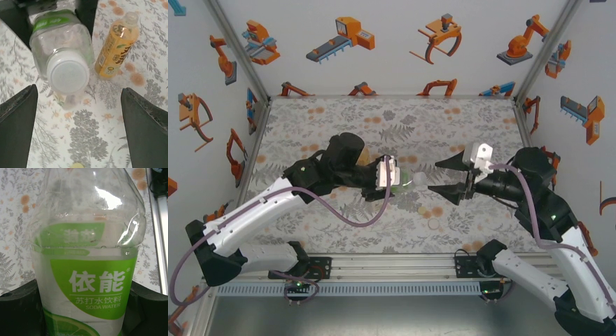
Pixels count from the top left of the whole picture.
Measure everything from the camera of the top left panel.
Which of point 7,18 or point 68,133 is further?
point 68,133

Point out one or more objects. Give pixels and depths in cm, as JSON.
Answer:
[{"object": "white cap", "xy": [67, 75], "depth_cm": 16.7}, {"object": "yellow-orange bottle", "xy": [116, 45], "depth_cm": 46.9}]

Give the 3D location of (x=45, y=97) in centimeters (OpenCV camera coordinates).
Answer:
(-9.2, 3.2, 54.6)

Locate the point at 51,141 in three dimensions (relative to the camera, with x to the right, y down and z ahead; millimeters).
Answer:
(-72, 123, 501)

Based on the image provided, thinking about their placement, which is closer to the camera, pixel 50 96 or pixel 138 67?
pixel 50 96

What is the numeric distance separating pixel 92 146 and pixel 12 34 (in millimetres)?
368

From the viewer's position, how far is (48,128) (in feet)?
1.68

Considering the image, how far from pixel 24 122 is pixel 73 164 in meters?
0.40

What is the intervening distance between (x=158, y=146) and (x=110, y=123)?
0.47 metres

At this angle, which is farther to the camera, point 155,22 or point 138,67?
point 155,22

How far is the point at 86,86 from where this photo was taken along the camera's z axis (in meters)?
0.58

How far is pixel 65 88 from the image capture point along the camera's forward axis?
6.74 inches

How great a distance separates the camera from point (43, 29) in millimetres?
206

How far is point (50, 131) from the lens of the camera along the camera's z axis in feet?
1.68

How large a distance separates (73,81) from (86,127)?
37.4cm

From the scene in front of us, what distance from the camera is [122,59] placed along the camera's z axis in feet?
1.69

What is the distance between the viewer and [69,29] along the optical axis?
0.20 meters

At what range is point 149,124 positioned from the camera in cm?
9.1
